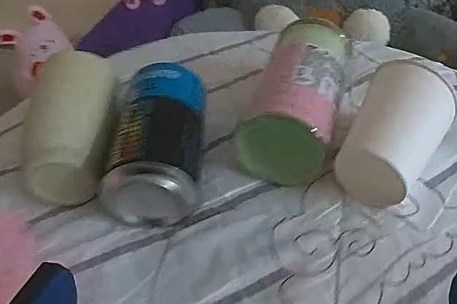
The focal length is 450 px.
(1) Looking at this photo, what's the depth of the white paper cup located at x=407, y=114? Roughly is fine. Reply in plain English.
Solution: That's 29 cm.
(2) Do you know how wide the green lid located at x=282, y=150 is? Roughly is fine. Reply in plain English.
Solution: I'd estimate 6 cm.
